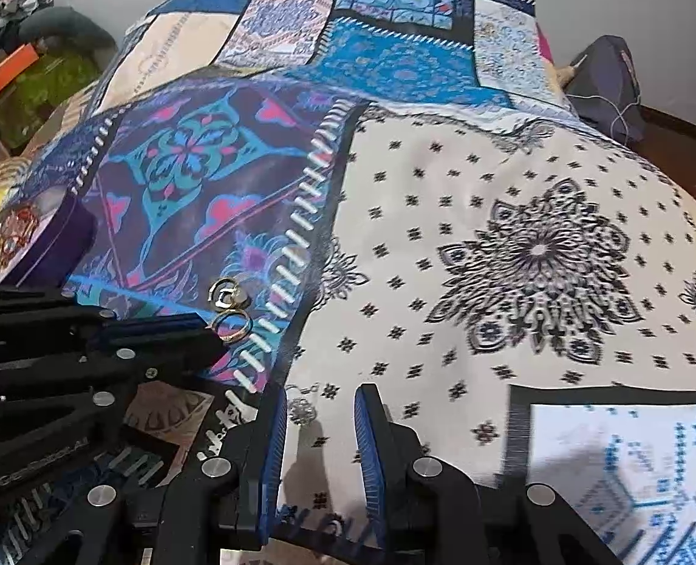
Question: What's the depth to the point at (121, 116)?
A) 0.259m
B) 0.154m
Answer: A

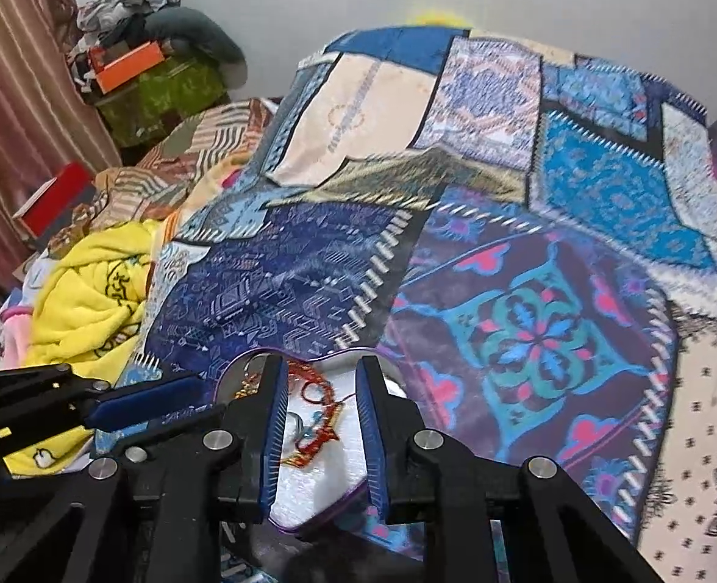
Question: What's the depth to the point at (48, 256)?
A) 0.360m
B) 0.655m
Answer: B

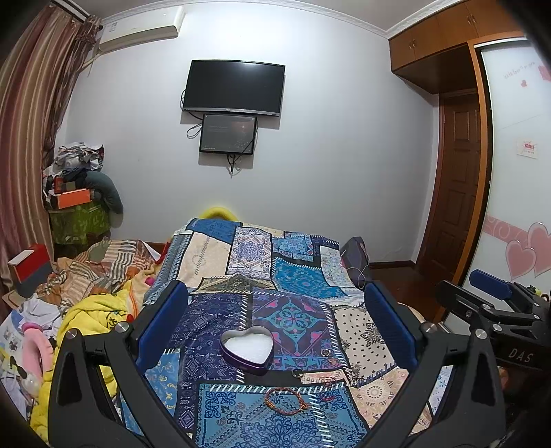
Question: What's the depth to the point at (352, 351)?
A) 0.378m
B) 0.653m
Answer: A

